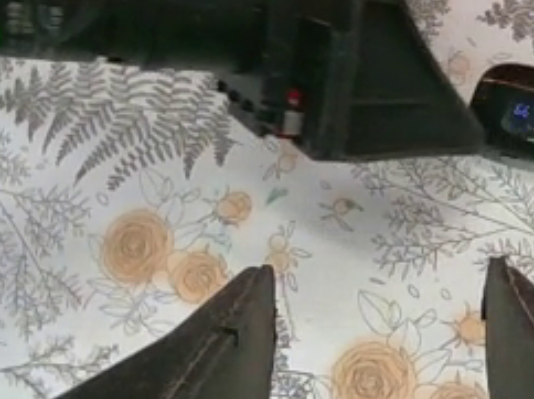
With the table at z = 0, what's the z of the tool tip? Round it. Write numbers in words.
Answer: twenty-six centimetres
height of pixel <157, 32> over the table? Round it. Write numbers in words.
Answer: fifteen centimetres
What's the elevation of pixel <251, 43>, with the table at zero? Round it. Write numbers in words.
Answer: twelve centimetres
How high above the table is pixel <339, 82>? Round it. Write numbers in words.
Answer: twelve centimetres
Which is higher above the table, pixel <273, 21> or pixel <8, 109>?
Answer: pixel <273, 21>
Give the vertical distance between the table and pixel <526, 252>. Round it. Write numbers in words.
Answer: zero centimetres
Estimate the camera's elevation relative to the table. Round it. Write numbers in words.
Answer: forty centimetres
